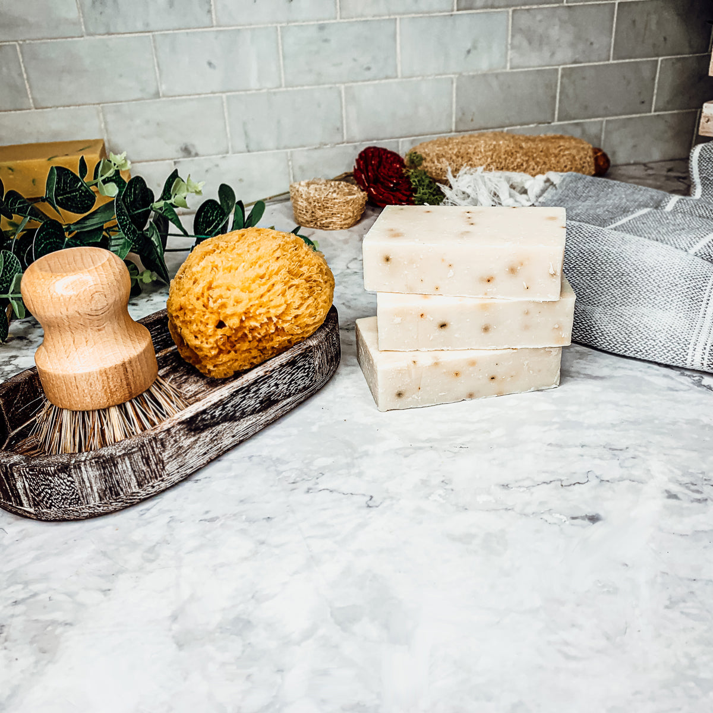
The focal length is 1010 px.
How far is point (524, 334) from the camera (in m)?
0.505
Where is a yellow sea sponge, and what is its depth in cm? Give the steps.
Location: (246, 299)
Opposite edges: (171, 336), (325, 260)
Size in the image = sqrt((325 - 171)^2 + (336 - 260)^2) = 172 px
Real size: about 8.4 cm
Distance from the camera = focal length * real size / size in the image = 1010 * 8.4 / 172 = 49.3 cm
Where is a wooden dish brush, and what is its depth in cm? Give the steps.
Location: (92, 354)
Opposite edges: (71, 249), (109, 444)
Size in the image = sqrt((109 - 71)^2 + (444 - 249)^2) = 199 px
Real size: about 9.0 cm
Distance from the camera = focal length * real size / size in the image = 1010 * 9.0 / 199 = 45.7 cm
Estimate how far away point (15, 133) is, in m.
0.740
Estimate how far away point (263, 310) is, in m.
0.488
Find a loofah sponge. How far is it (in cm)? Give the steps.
Location: (505, 154)
Opposite edges: (414, 152), (599, 150)
Size in the image = sqrt((599 - 414)^2 + (152 - 150)^2) = 185 px
Real size: about 13.5 cm
Distance from the camera = focal length * real size / size in the image = 1010 * 13.5 / 185 = 73.7 cm
